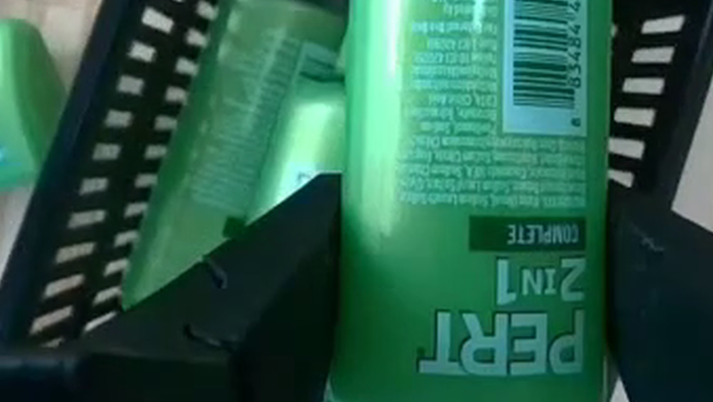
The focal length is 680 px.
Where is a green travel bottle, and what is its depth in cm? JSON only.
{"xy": [467, 377], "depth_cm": 7.6}
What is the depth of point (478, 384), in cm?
7.6
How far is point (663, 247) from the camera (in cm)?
7.8
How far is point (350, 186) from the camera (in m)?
0.086
